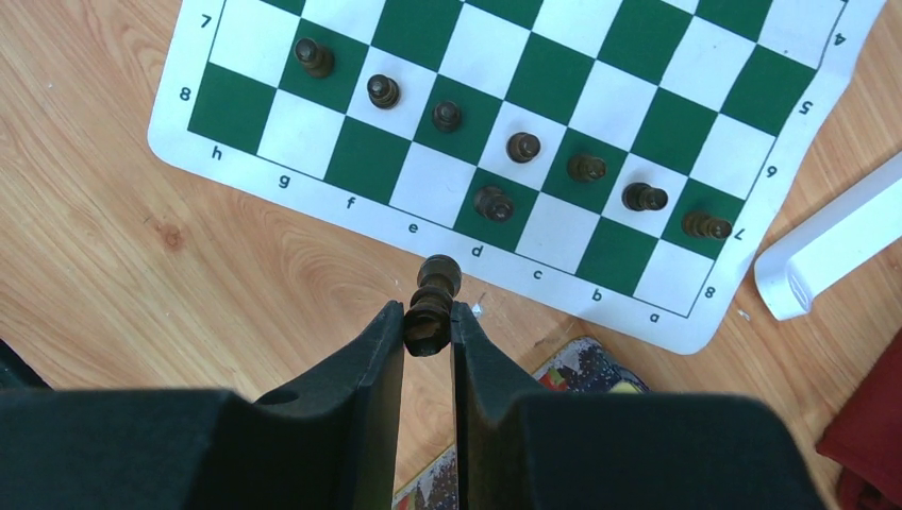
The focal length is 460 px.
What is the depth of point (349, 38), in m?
0.231
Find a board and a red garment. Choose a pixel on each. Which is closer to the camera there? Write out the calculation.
Board: pixel (687, 89), depth ≈ 24.1 cm
Red garment: pixel (863, 435), depth ≈ 26.7 cm
Comparison: 24.1 < 26.7
Answer: board
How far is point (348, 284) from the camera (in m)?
0.257
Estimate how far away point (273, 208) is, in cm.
24.8
